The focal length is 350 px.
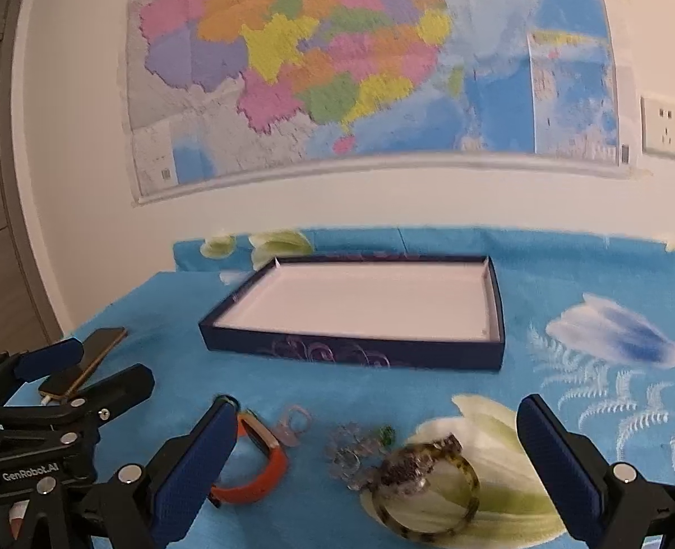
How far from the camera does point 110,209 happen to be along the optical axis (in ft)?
2.41

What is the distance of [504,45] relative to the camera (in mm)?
354

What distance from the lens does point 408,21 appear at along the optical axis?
0.38m

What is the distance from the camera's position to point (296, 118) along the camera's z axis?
0.50 meters

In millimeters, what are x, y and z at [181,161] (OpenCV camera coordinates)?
(-309, -225, 606)

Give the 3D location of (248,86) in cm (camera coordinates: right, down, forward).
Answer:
(-15.5, -31.5, 50.4)

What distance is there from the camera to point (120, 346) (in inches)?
14.71

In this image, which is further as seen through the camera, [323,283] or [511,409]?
[323,283]

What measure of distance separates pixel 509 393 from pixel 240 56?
609 millimetres

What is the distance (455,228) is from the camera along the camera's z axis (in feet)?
1.56

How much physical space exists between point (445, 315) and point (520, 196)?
23.2 centimetres

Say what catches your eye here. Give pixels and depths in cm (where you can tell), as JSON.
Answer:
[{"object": "black phone", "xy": [85, 361]}, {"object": "pinkish ring", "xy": [295, 423]}, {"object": "orange wristband", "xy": [256, 465]}, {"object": "dark blue box lid", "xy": [357, 353], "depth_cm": 28.5}, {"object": "clear bead bracelet", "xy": [354, 451]}, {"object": "tortoiseshell bangle", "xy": [427, 502]}]

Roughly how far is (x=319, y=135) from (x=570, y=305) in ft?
1.37

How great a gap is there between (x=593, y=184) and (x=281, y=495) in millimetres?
523

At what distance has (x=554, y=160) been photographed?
39.3 cm

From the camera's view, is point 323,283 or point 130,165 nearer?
point 323,283

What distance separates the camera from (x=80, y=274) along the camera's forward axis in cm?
91.6

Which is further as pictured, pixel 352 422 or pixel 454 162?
pixel 454 162
